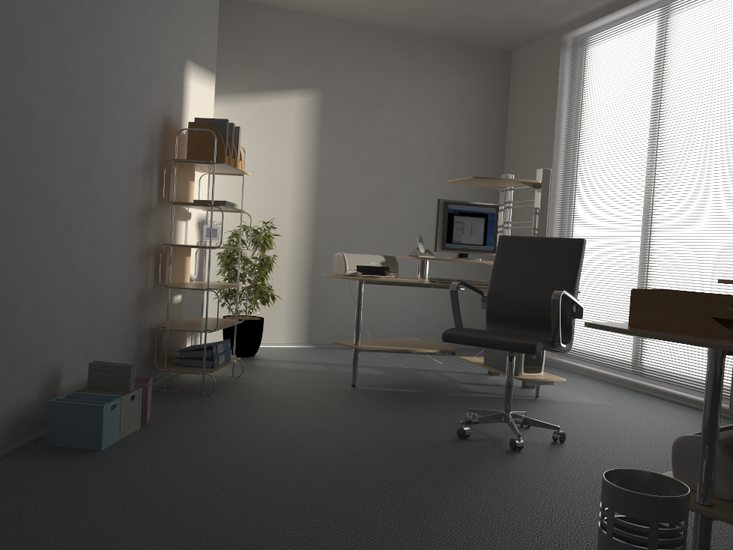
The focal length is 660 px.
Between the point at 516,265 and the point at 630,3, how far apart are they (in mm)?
2801

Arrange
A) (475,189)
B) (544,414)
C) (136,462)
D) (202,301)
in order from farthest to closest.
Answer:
(475,189), (202,301), (544,414), (136,462)

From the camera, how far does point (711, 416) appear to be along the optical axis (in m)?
1.78

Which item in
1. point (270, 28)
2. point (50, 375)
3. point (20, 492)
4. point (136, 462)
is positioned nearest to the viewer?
point (20, 492)

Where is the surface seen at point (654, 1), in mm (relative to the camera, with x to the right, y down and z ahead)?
(2188, -2074, 5047)

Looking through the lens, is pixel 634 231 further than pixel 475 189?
No

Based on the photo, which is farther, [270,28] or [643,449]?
[270,28]

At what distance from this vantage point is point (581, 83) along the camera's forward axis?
18.8 feet

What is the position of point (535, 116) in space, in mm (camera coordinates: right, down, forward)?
(1588, -1489, 6244)

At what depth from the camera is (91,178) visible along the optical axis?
3.25 meters

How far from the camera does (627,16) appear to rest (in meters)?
5.36

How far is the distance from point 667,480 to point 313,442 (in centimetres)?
174

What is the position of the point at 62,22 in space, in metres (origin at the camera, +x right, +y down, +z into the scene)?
(-1.34, -1.11, 2.93)

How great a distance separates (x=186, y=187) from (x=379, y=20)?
9.02 feet

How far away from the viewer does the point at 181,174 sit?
13.7 ft

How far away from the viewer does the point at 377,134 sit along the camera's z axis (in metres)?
6.21

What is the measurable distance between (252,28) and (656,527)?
5.25m

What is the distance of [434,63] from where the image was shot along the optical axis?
6.38m

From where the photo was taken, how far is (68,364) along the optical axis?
10.3 feet

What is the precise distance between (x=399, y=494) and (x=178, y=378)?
229 cm

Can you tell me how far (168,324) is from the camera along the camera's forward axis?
398 centimetres

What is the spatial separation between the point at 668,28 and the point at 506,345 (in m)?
3.17

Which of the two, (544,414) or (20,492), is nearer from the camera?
(20,492)
